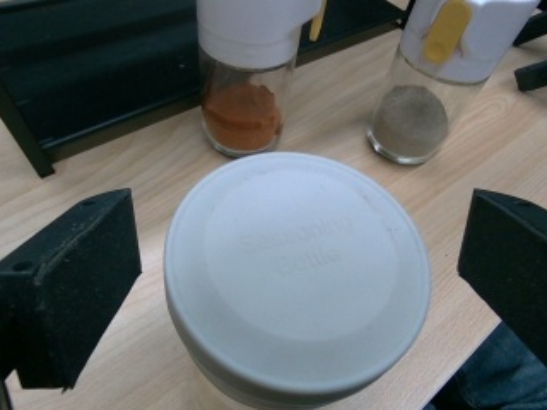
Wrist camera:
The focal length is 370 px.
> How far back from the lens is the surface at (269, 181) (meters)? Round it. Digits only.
0.09
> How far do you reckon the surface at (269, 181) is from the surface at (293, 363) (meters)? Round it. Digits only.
0.04
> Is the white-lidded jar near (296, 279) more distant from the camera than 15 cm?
no
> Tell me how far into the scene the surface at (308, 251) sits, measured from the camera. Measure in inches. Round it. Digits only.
3
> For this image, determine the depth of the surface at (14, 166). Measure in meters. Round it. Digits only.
0.25
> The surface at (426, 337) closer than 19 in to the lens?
yes
